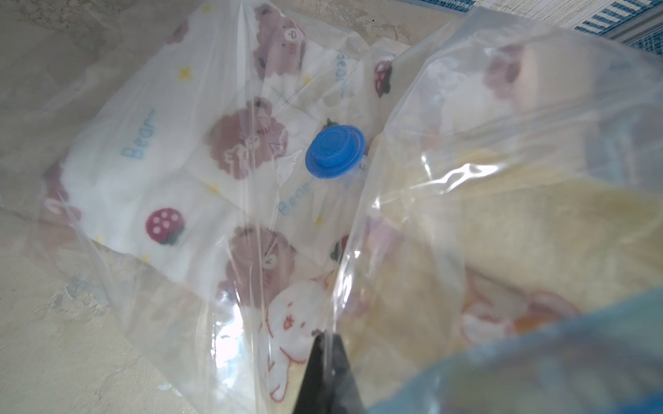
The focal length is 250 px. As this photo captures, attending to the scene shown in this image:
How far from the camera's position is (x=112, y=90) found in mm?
256

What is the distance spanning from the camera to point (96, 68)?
255 millimetres

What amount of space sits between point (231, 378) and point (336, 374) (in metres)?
0.237

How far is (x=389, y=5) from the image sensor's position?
37.7cm

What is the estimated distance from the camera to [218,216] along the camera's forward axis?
0.252 m

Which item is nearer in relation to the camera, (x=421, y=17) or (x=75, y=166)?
(x=75, y=166)

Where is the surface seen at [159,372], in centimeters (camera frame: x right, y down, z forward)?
(-16.8, 15.2, 25.0)

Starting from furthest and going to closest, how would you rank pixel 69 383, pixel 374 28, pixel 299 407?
pixel 374 28 > pixel 69 383 > pixel 299 407

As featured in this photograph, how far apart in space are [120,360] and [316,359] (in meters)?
0.270

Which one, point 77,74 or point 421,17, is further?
point 421,17

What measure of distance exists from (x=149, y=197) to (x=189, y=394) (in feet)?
0.614

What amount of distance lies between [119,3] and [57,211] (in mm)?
210

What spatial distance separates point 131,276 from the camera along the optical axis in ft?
0.805

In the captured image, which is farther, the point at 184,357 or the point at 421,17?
the point at 421,17

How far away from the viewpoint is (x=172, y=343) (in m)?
0.253

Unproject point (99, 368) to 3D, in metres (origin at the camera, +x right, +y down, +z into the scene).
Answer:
(-0.214, 0.140, 0.237)

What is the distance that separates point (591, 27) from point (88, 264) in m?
0.881

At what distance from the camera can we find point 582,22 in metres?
0.480

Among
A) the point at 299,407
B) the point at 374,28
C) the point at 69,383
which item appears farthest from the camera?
the point at 374,28

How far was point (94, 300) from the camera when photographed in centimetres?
23.9

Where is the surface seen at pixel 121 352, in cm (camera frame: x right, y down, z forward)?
(-19.9, 12.9, 24.3)

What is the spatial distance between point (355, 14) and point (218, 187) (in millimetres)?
298

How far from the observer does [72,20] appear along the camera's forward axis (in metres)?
0.252
